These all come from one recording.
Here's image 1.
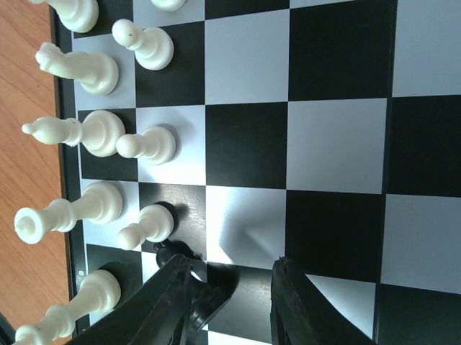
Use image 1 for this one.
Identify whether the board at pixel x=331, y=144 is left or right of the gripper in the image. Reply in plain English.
Right, no doubt.

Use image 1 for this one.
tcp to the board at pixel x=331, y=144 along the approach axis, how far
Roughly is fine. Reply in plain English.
2 cm along the approach axis.

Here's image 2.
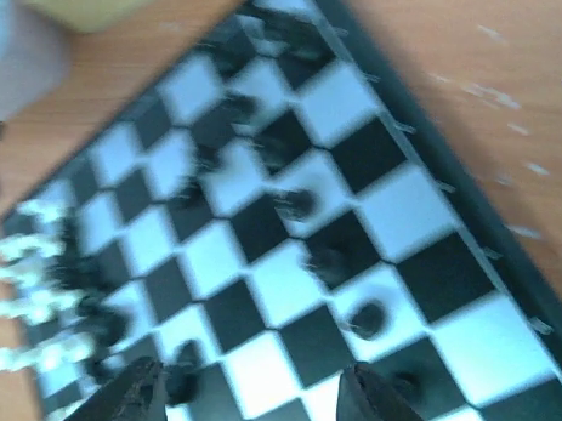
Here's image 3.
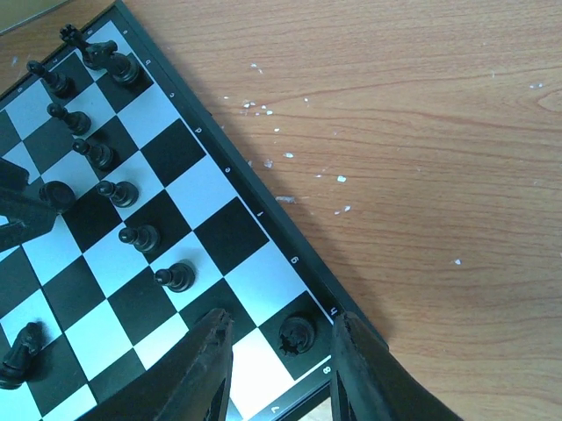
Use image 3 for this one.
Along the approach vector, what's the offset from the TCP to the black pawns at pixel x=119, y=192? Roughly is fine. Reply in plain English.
10 cm ahead.

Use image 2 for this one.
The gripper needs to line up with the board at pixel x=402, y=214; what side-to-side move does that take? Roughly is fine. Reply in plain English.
Approximately 6 cm to the right.

